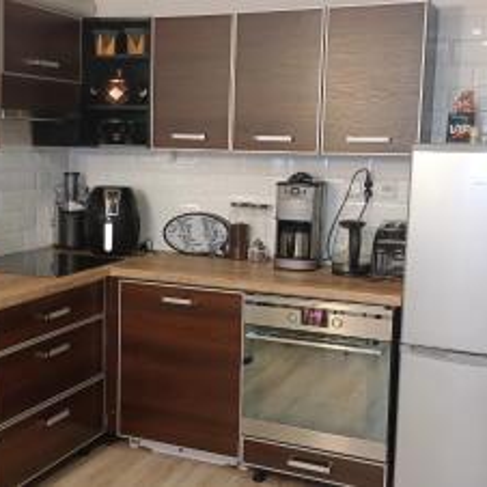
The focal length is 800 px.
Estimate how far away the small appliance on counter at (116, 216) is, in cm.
381.2
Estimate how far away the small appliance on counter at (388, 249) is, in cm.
321.3
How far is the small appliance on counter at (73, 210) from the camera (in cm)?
387.3
